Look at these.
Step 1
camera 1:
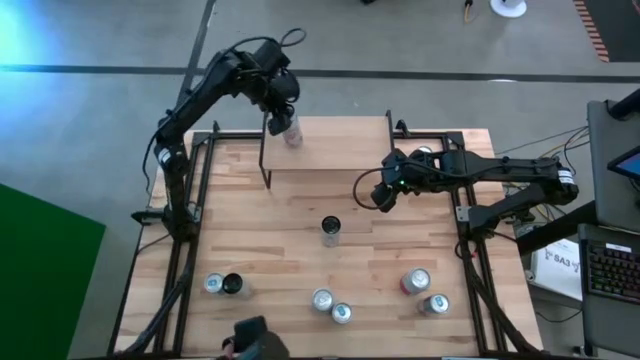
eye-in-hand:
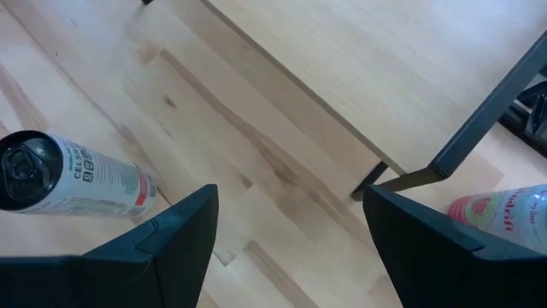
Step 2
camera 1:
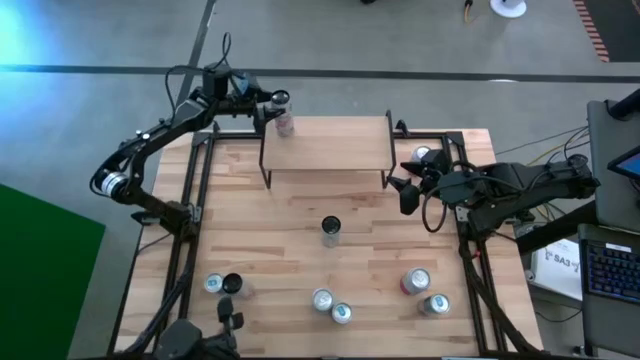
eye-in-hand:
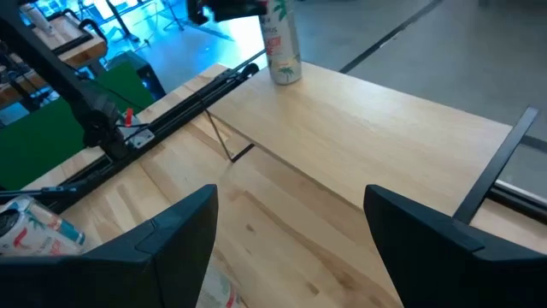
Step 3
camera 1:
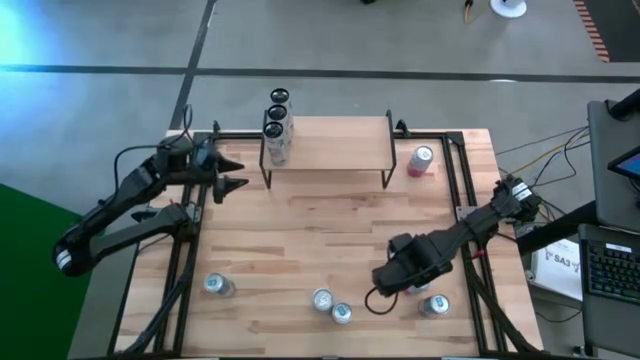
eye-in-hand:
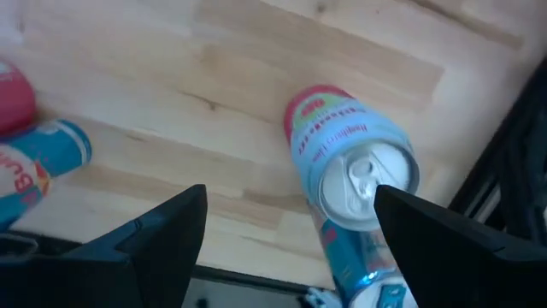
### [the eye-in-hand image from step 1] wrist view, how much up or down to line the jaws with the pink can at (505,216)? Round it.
Down 7 cm

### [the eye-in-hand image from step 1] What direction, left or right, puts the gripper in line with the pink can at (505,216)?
Right

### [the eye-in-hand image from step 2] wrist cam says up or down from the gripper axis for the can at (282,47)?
Up

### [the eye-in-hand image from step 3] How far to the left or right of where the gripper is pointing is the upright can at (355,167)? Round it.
Right 3 cm

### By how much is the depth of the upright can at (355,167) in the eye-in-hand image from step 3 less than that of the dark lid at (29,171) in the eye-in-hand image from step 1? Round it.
4 cm

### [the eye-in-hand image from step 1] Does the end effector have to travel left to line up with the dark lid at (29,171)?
Yes

